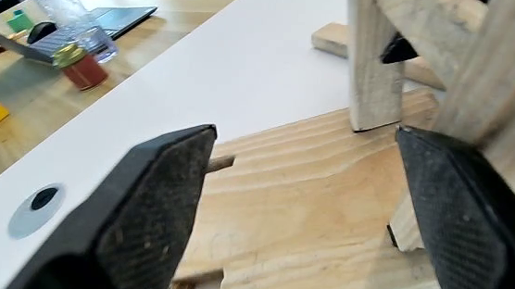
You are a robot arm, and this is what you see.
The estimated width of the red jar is 47 millimetres.
